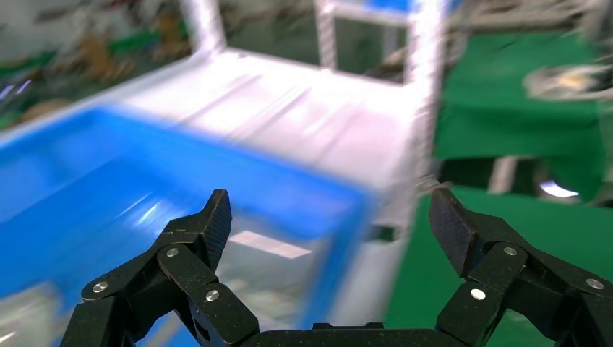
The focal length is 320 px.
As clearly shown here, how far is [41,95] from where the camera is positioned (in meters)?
2.949

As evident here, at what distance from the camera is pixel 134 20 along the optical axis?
3.719 m

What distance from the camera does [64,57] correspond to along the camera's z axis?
3.274 meters

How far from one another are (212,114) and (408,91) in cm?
36.4

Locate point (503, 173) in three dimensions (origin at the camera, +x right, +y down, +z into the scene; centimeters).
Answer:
(98.5, -2.2, 156.9)

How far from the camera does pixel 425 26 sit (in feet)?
1.775

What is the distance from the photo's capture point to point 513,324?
1.561ft

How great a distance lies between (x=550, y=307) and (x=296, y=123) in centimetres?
46.4

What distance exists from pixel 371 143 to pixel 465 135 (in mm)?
1096

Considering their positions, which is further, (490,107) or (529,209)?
(490,107)

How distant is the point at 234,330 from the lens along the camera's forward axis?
7.6 centimetres

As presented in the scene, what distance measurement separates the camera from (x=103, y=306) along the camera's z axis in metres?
0.084

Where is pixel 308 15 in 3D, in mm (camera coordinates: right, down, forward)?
(12, -2037, 3937)

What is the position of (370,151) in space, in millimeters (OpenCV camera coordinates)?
(89, -37, 446)

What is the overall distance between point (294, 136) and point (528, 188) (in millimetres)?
1469

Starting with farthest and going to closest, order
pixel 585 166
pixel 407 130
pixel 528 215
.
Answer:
1. pixel 585 166
2. pixel 528 215
3. pixel 407 130

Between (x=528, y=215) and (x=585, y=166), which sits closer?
(x=528, y=215)

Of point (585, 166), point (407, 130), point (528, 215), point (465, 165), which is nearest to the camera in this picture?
point (407, 130)

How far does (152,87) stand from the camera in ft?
2.186

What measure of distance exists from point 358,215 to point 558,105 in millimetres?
1358

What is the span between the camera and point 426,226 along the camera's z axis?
680 mm

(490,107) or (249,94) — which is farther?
(490,107)

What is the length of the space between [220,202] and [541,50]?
2.164m
